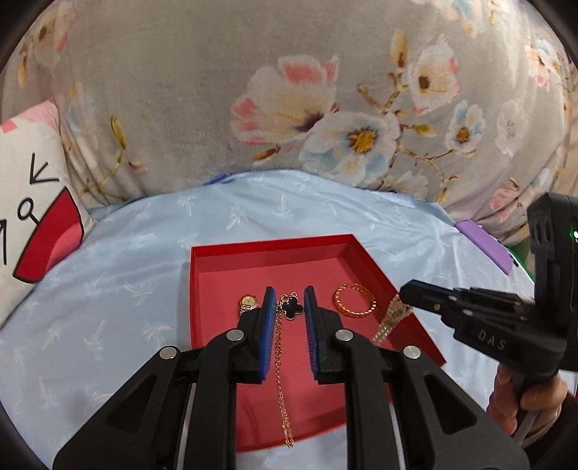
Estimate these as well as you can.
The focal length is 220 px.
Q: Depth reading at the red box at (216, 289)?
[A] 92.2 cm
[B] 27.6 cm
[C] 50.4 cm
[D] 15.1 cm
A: [B]
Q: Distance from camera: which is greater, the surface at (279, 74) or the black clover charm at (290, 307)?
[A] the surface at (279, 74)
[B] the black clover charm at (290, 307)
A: [A]
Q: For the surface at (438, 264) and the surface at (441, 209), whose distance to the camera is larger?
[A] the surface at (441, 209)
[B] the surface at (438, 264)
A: [A]
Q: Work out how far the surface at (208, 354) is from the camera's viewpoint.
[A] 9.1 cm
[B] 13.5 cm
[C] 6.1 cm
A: [C]
